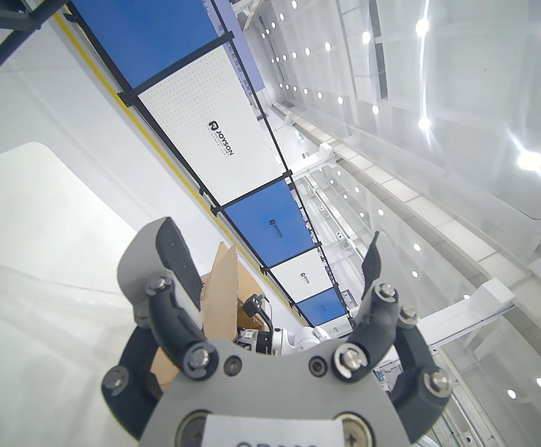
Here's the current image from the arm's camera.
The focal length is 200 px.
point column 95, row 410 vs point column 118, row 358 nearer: Point column 95, row 410
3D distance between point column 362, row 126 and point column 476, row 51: 14.5 ft
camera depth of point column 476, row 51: 13.6 ft
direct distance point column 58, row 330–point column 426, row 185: 29.8 ft
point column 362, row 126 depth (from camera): 27.6 ft
